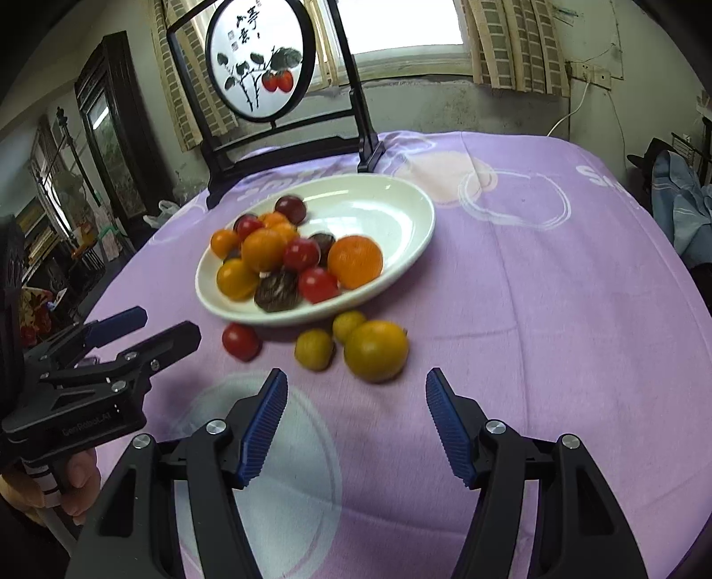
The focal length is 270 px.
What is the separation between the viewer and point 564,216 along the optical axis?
0.757ft

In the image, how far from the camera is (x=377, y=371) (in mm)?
156

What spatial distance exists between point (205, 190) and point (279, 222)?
1.482 feet

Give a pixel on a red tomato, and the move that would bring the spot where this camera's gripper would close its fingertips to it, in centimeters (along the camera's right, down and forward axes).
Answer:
(240, 342), offset (-9.0, -0.7, 6.6)

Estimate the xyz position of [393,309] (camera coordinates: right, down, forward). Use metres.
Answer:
(0.028, 0.005, 0.212)

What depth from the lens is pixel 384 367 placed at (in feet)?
0.511

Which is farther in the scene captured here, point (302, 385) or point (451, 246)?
point (451, 246)

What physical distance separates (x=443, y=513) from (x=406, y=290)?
0.551ft

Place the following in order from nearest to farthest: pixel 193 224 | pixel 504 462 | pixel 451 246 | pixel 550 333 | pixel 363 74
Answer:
pixel 504 462 → pixel 550 333 → pixel 451 246 → pixel 193 224 → pixel 363 74

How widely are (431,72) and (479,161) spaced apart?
0.697m

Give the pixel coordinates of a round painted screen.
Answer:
(260,58)

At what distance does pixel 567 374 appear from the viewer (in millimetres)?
137

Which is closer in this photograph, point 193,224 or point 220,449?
point 220,449

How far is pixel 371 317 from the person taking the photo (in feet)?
0.693

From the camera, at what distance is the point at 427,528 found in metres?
0.104

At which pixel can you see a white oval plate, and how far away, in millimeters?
[392, 209], 294 millimeters

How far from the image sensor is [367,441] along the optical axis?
0.148 metres

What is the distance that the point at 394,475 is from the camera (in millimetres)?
131

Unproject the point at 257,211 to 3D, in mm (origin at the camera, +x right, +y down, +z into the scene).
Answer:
(-135, -124, 339)

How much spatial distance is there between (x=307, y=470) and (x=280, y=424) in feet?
0.125

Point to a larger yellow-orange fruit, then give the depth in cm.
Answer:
[376,351], 15.6 cm
